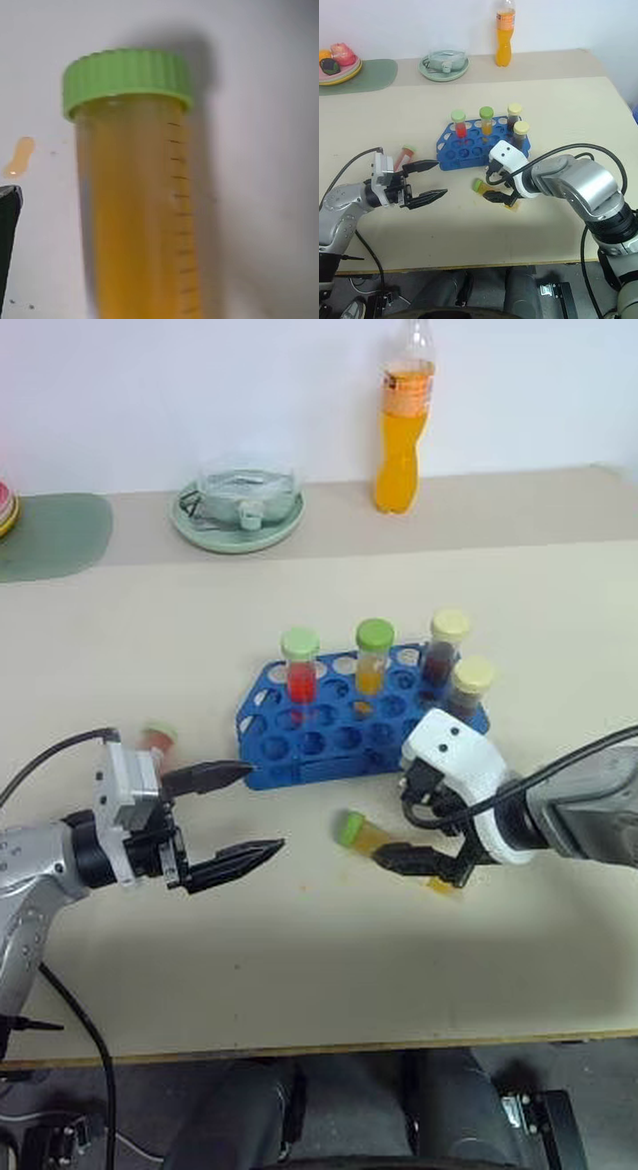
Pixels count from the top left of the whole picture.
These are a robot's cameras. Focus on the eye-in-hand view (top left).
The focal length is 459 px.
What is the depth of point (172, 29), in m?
0.149
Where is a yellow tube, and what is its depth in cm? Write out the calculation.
Pixel: (138, 253)
Opposite edges: (84, 253), (195, 247)
Size in the image = √((195 - 84)² + (253 - 247)²) = 111 px
Real size ≈ 2.9 cm
Depth = focal length × real size / size in the image = 459 × 2.9 / 111 = 12.0 cm
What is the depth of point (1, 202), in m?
0.087
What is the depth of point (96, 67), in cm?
11.8
